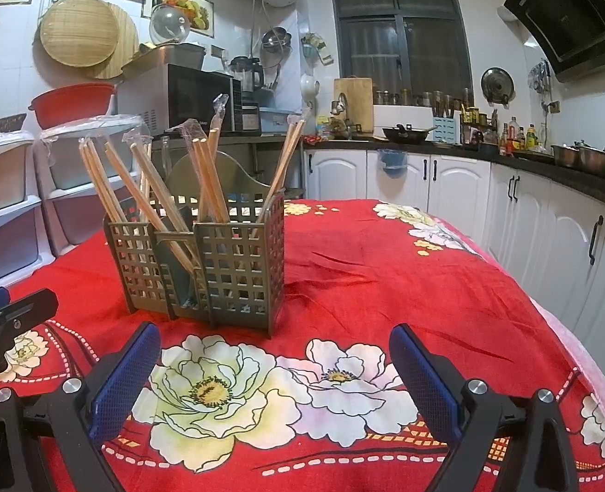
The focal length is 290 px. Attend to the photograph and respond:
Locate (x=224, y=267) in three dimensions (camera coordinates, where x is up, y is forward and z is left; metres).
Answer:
(-0.019, 0.235, 0.066)

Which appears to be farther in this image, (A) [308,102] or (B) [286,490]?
(A) [308,102]

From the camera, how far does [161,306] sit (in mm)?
265

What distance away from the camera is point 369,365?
0.206 meters

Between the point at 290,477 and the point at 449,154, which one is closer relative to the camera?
the point at 290,477

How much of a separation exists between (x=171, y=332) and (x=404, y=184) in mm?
1684

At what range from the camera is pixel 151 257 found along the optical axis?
245 mm

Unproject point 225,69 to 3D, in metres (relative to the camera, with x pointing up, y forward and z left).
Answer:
(1.118, 1.498, 0.462)

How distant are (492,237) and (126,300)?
1769 millimetres

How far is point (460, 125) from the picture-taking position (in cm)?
181.3

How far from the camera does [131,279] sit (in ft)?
0.860

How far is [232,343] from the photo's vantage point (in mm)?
233

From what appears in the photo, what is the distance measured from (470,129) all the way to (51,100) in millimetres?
2396

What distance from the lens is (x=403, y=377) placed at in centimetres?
9.6

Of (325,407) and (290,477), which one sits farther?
(325,407)

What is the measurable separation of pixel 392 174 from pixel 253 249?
5.327 ft

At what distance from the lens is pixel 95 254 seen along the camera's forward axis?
410 mm
